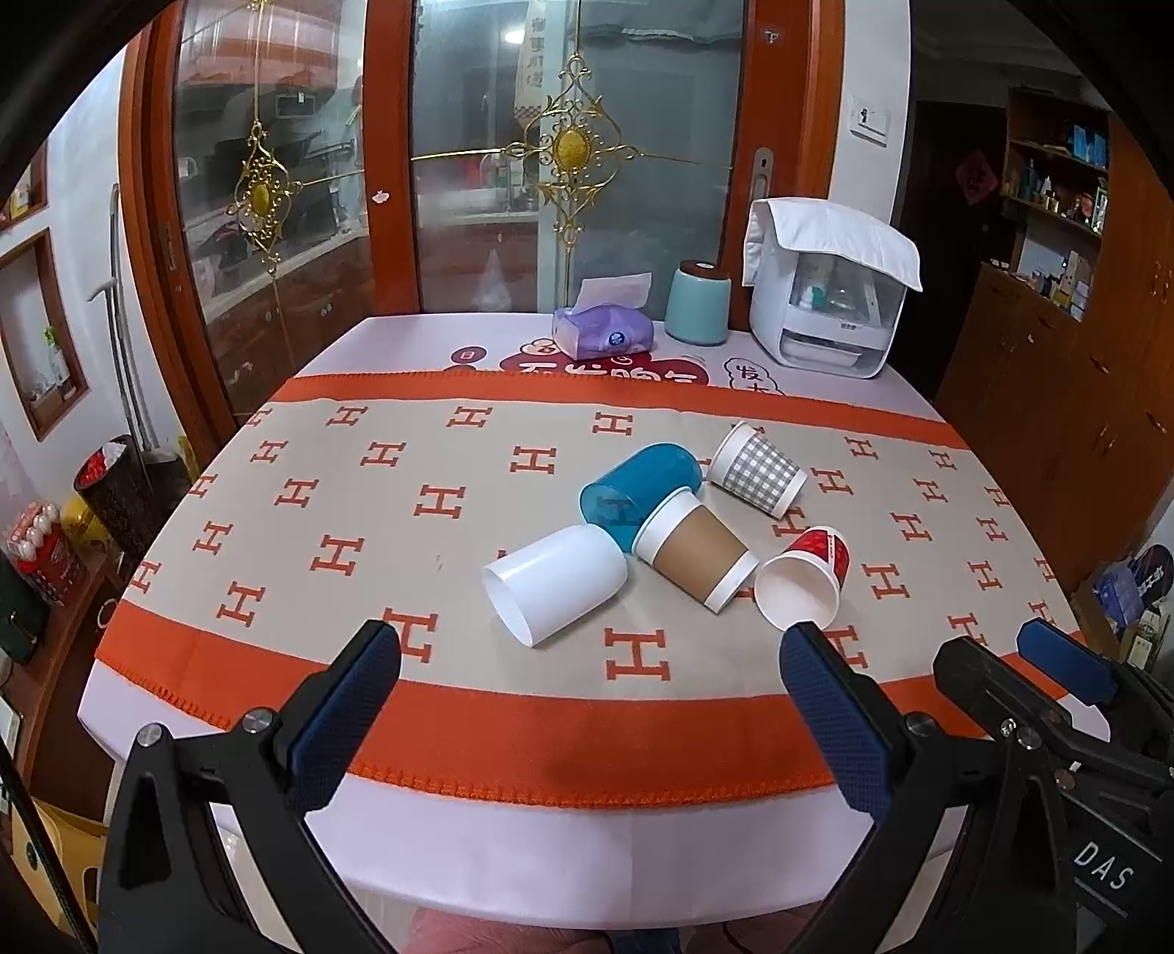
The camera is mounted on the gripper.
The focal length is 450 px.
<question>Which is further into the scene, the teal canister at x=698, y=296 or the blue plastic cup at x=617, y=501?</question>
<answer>Of the teal canister at x=698, y=296 and the blue plastic cup at x=617, y=501, the more distant from the viewpoint is the teal canister.</answer>
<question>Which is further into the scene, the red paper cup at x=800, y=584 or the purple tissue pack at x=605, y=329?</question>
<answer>Of the red paper cup at x=800, y=584 and the purple tissue pack at x=605, y=329, the more distant from the viewpoint is the purple tissue pack.</answer>
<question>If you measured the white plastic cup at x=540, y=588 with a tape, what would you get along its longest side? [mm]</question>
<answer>From one end to the other, the white plastic cup at x=540, y=588 is roughly 104 mm.</answer>
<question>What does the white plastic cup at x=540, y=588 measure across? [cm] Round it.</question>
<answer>The white plastic cup at x=540, y=588 measures 6 cm across.</answer>
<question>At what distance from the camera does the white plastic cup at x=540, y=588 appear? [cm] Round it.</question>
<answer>The z-distance from the camera to the white plastic cup at x=540, y=588 is 29 cm.</answer>
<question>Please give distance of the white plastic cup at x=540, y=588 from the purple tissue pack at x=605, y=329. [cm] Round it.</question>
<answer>In the real scene, the white plastic cup at x=540, y=588 and the purple tissue pack at x=605, y=329 are separated by 48 cm, point to point.</answer>
